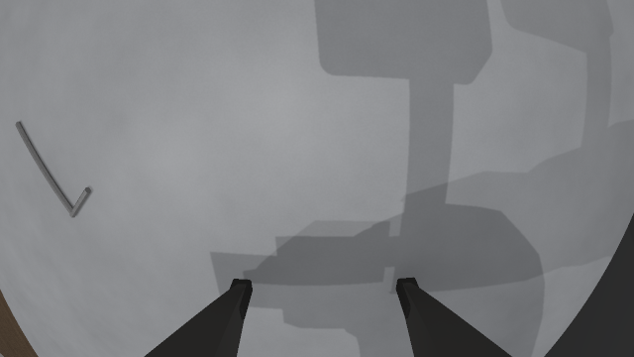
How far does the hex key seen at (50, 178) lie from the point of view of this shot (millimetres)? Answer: about 126 mm
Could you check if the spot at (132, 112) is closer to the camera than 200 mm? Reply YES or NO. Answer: YES
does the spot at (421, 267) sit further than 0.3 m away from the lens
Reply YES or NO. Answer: NO
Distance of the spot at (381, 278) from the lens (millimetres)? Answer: about 138 mm
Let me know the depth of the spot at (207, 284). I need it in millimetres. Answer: about 145 mm
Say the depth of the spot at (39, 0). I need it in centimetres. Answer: about 9.2 cm
